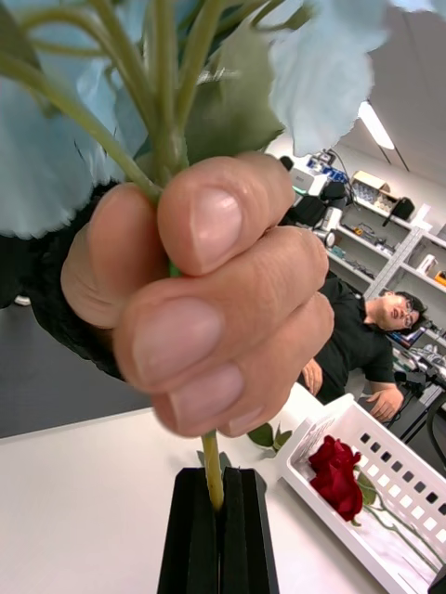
The range from the camera to the point at <284, 502> is 56 cm.
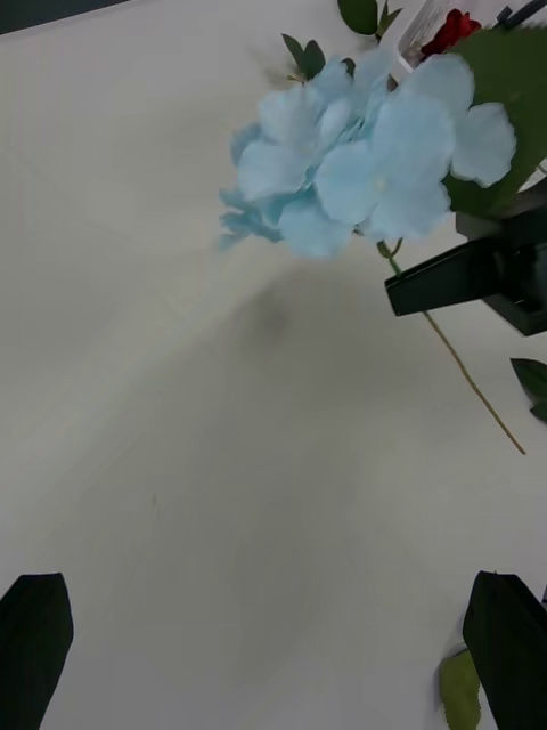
The range from the camera to the point at <233, 13> is 51 cm.
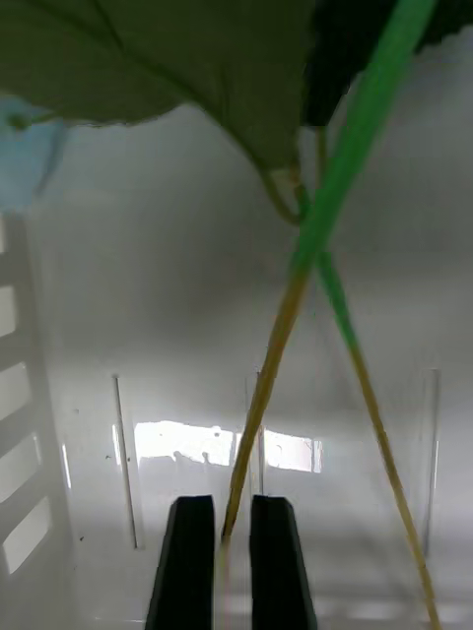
The range from the camera to the thin yellowish stem at <270, 383> is 14 cm.
